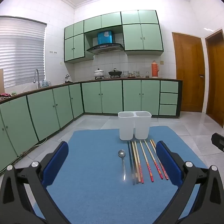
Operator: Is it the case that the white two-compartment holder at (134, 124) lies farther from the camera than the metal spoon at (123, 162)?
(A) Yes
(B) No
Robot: A
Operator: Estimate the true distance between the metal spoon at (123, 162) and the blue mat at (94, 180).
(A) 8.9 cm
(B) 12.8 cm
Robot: B
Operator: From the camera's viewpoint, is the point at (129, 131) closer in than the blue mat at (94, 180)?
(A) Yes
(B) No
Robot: B
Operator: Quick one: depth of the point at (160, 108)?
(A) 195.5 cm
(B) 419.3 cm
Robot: A
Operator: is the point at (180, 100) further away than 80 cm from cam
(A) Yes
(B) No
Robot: A
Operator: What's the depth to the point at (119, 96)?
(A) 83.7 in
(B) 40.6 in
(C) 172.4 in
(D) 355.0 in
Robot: A
